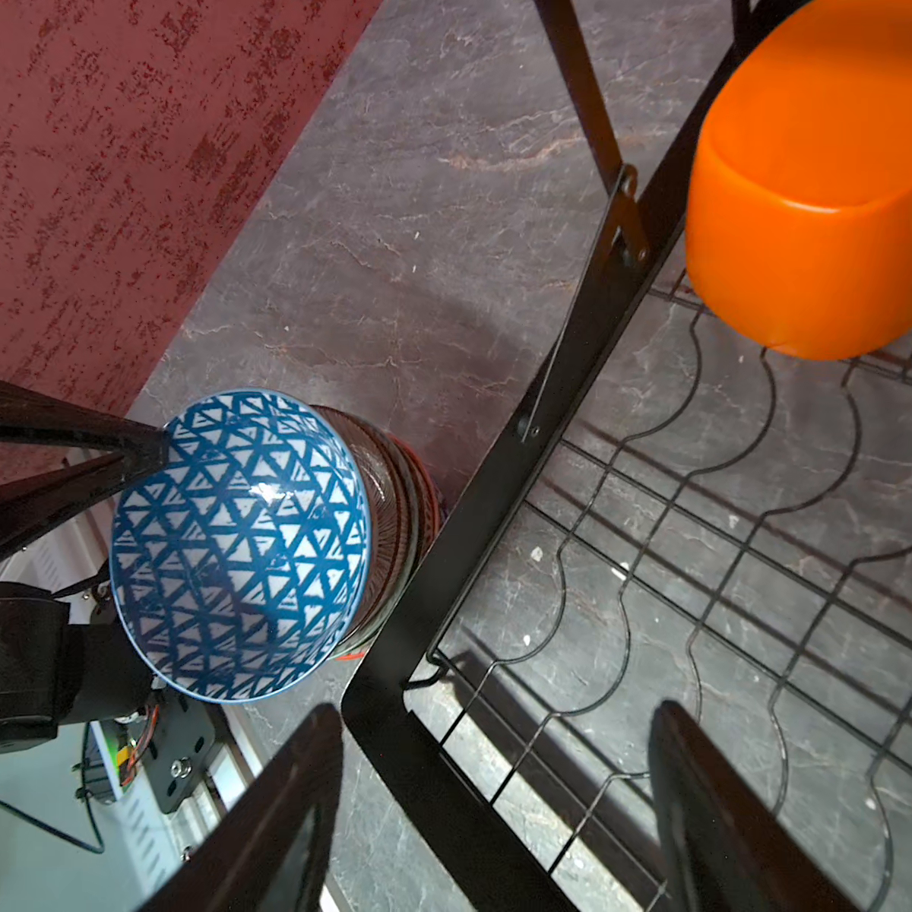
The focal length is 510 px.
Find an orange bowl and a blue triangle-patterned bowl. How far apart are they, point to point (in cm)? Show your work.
Orange bowl: pixel (847, 180), depth ≈ 16.8 cm
Blue triangle-patterned bowl: pixel (239, 545), depth ≈ 24.7 cm
Gap in the image plane ≈ 26.9 cm
Depth gap = 24.7 − 16.8 = 7.9 cm
Distance = √(gap in the image plane² + depth gap²) = √(26.9² + 7.9²) = 28.0 cm
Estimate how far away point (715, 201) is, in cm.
20.0
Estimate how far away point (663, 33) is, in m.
0.35
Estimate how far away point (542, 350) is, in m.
0.33
